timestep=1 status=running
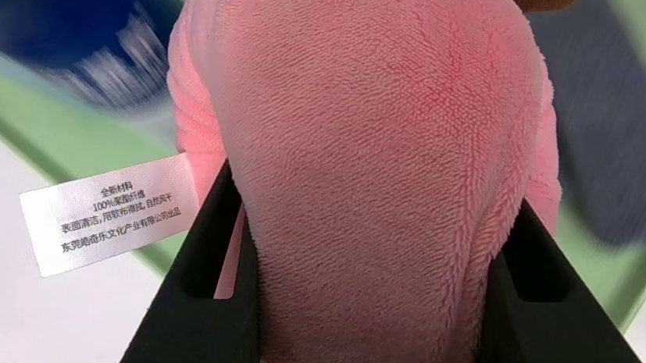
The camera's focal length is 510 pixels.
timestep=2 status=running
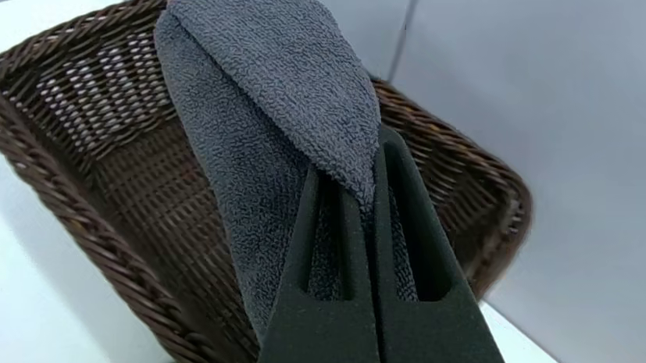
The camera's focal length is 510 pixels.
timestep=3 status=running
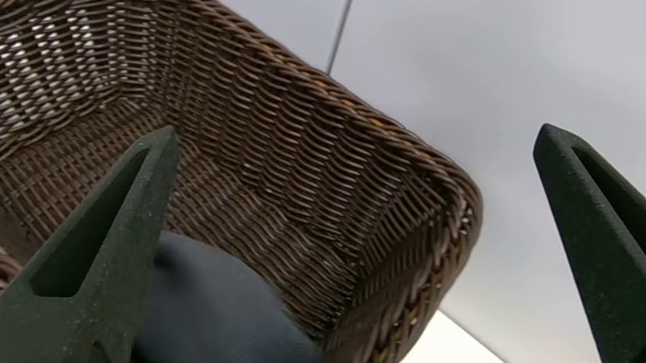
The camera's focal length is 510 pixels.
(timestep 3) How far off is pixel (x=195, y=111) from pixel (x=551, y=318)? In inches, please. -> Best guess: 10.9 inches.
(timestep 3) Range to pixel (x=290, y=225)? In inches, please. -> Roughly 14.4 inches from the viewpoint.
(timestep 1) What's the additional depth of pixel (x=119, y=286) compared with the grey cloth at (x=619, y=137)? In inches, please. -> It's 2.5 inches farther away.
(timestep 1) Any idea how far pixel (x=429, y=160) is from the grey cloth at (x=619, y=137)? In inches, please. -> I'd say 5.9 inches.
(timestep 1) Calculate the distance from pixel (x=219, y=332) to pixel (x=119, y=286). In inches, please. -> Estimated: 8.3 inches.
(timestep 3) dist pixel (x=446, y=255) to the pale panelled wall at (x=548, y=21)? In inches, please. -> My estimate is 4.5 inches.
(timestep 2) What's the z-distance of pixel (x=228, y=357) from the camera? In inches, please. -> It's about 8.7 inches away.
